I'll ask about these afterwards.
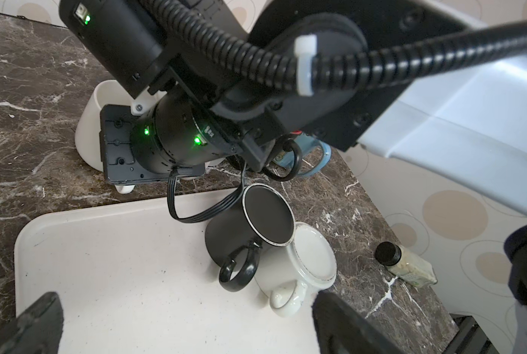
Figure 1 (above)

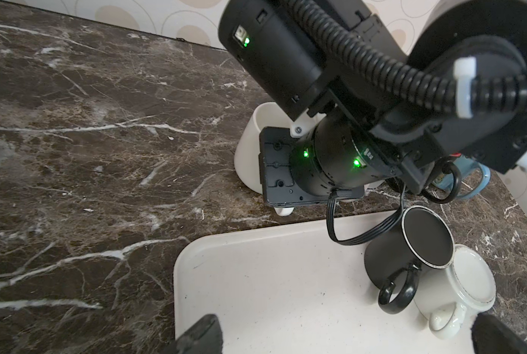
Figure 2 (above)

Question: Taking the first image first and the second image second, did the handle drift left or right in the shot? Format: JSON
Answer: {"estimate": "right"}

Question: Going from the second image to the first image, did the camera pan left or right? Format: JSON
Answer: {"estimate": "right"}

